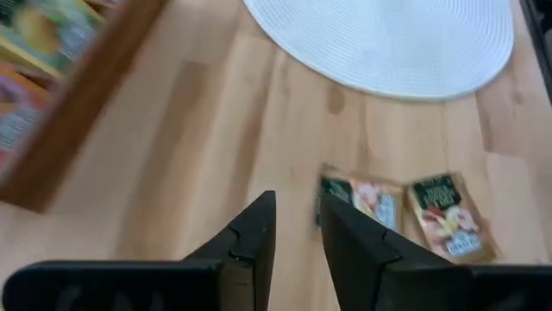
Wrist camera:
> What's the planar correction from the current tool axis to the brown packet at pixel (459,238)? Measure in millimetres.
Right: 138 mm and down: 84 mm
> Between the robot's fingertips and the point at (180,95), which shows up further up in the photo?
The point at (180,95)
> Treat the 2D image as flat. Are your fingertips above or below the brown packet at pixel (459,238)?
Above
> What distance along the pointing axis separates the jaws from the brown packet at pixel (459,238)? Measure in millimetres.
About 95 mm
